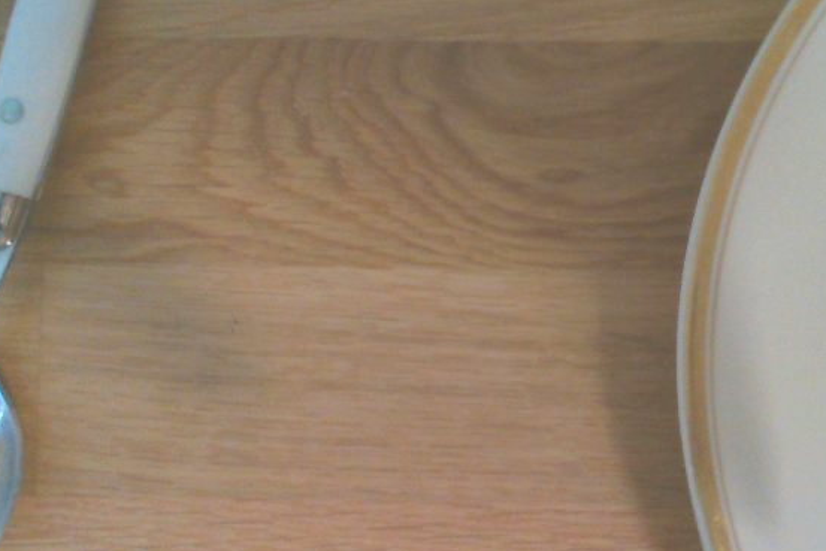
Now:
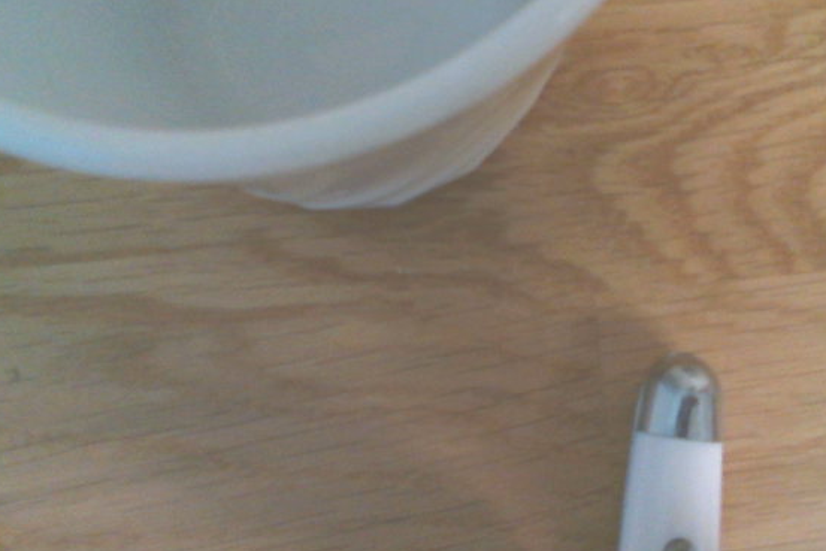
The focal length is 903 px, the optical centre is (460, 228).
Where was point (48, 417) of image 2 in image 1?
out of view
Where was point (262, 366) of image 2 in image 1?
out of view
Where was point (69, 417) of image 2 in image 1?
out of view
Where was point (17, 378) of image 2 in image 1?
out of view
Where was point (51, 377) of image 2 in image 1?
out of view
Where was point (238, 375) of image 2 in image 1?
out of view
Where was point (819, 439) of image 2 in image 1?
out of view
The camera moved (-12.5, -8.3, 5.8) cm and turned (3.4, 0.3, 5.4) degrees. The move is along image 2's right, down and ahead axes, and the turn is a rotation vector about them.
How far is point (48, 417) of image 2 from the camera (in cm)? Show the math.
In image 1: out of view, so can't triangulate
Estimated depth ≈ 15.2 cm
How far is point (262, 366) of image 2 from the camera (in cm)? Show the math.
In image 1: out of view, so can't triangulate
Estimated depth ≈ 15.3 cm
